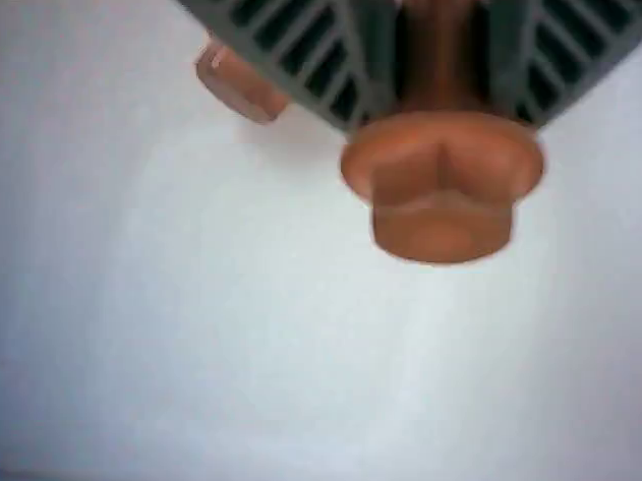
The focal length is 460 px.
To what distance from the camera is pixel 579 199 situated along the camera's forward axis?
156 millimetres

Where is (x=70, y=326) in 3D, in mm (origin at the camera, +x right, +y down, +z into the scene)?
(-89, 31, 164)

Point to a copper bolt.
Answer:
(443, 190)

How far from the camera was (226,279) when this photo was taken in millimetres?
160

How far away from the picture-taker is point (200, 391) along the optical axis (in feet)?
0.560

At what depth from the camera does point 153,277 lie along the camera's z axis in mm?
161

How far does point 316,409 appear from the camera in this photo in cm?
17.4

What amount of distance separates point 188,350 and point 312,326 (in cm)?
4.6

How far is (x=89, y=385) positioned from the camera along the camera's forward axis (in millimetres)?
170

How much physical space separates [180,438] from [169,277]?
6.4 cm

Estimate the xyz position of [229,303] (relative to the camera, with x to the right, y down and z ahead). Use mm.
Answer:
(-32, 22, 162)

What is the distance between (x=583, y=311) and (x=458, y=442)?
6.8 cm

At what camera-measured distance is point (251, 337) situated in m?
0.166

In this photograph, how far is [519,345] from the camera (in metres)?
0.171

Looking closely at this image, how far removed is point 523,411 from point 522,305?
0.044 metres
